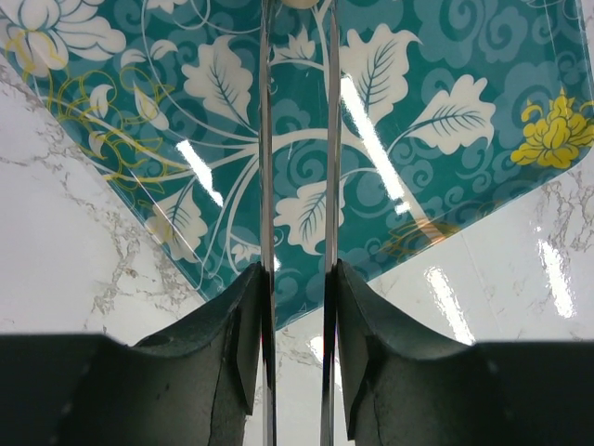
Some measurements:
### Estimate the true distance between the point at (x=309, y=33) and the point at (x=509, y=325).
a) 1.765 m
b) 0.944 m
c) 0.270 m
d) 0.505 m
c)

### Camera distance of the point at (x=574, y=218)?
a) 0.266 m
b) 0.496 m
a)

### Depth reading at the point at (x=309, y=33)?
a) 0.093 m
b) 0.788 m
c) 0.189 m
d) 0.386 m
c)

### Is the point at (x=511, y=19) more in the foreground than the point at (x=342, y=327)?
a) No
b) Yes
a)

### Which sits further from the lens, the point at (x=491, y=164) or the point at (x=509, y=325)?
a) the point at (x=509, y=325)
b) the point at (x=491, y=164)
a)

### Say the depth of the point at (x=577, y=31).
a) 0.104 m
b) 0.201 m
b)

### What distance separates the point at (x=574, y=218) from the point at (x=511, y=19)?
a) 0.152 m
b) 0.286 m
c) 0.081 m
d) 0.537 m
a)

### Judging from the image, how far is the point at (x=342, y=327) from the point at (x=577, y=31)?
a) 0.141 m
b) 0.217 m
b)

